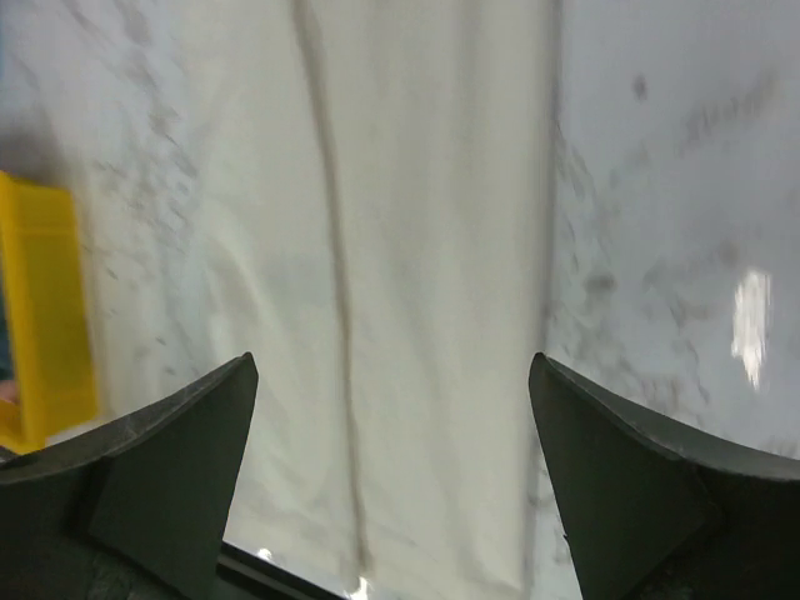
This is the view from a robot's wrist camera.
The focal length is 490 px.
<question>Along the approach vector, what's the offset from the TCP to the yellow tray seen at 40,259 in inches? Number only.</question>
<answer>8.5</answer>
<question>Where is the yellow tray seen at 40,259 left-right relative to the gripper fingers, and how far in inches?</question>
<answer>11.8 to the left</answer>
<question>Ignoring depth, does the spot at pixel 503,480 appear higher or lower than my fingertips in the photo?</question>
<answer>lower</answer>
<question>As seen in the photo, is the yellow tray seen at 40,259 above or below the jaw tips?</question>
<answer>above</answer>
